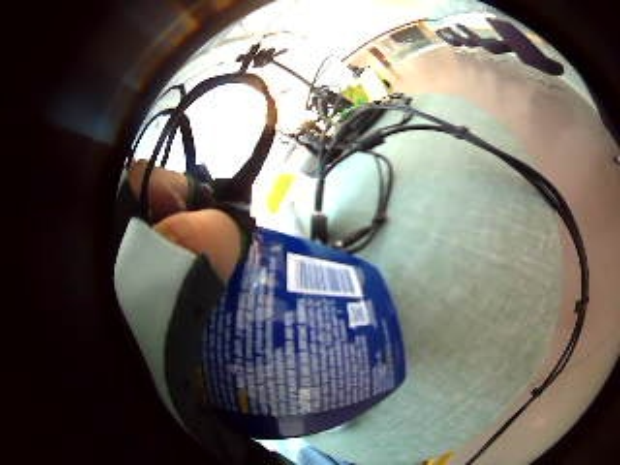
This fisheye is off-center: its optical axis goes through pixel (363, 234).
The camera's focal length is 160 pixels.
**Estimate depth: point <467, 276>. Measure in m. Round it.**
The camera is separated from point <467, 276> by 0.08 m.

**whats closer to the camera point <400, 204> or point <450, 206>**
Of point <400, 204> and point <450, 206>, the one in front from the camera's view is point <450, 206>.

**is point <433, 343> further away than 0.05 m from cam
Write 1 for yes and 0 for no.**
1

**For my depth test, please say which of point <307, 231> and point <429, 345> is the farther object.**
Of point <307, 231> and point <429, 345>, the more remote from the camera is point <307, 231>.

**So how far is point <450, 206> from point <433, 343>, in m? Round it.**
Measured in 3D, the distance from point <450, 206> to point <433, 343> is 0.10 m.

